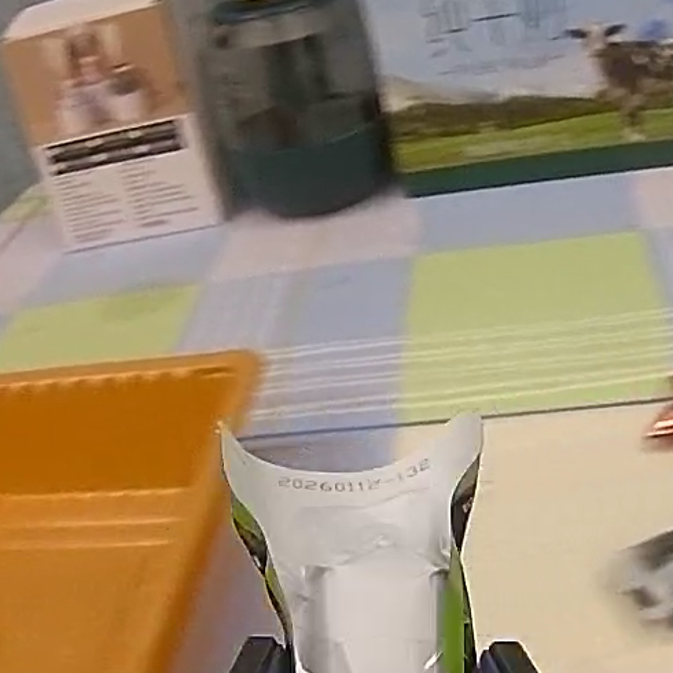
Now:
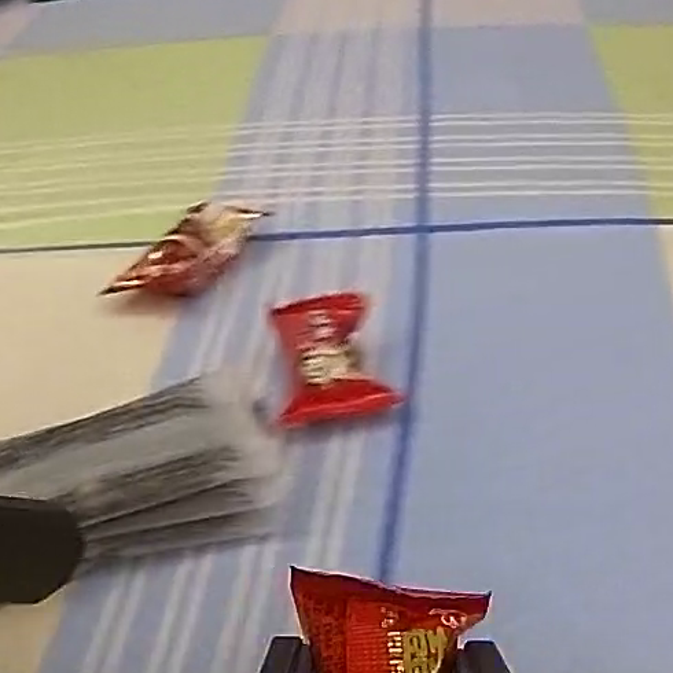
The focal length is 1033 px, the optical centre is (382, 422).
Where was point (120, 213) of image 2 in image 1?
[618, 381]
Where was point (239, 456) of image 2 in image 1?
out of view
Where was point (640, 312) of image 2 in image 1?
out of view
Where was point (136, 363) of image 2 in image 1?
out of view
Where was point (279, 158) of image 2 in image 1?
out of view
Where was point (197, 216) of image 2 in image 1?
out of view
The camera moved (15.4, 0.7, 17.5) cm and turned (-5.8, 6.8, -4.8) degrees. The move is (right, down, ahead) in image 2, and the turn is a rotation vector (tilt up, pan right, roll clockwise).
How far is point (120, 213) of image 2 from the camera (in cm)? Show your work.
Same point in image 1: (618, 381)
Lens distortion: too large to triangulate
Depth ≈ 35.1 cm
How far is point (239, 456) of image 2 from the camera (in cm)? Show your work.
Same point in image 1: out of view, so can't triangulate
Depth ≈ 23.5 cm
